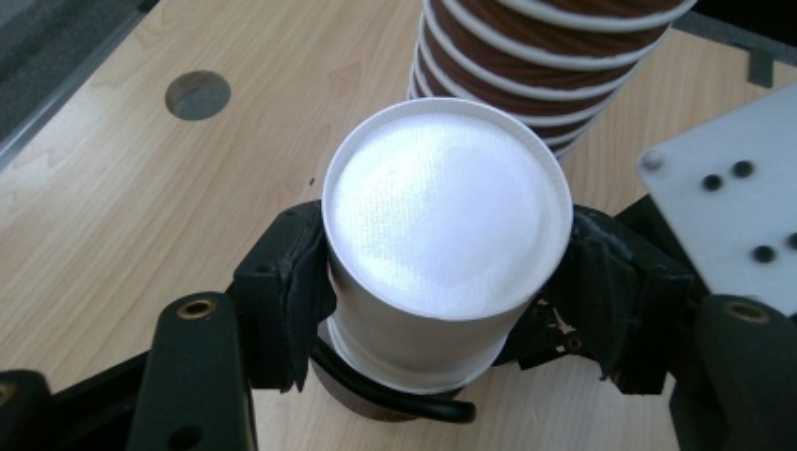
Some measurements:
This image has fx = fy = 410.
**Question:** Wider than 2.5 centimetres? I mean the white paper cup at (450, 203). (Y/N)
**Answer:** Y

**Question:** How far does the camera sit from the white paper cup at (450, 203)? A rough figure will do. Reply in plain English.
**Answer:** Along the camera's viewing axis, the white paper cup at (450, 203) is 9 centimetres out.

